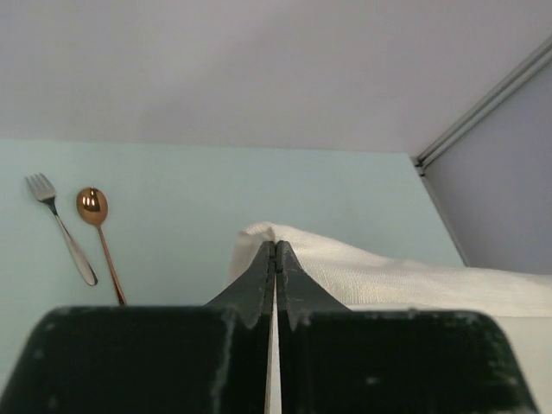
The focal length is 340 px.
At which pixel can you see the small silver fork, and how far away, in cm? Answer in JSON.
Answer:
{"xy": [60, 226], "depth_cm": 47.0}

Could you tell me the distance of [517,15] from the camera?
1.752ft

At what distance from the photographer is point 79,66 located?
1.421 ft

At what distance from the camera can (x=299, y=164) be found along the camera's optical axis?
689 mm

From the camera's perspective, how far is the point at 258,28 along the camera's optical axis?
44.5cm

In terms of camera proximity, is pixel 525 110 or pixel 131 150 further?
pixel 525 110

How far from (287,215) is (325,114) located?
0.668ft

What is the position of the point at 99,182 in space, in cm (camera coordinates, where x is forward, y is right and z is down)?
(52.2, -27.2, -3.7)

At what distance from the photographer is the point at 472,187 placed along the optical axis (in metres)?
0.78

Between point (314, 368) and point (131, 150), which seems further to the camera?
point (131, 150)

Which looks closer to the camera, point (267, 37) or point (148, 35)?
point (148, 35)

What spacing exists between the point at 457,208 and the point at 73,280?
0.80 m

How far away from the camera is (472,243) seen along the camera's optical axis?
0.78 m

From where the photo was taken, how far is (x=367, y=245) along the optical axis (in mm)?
646

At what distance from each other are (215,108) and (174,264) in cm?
25.7

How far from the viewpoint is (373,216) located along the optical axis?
2.262 ft

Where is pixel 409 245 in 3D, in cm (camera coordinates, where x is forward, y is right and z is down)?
(68.4, 27.2, 7.9)

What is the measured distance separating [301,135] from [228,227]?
246 mm
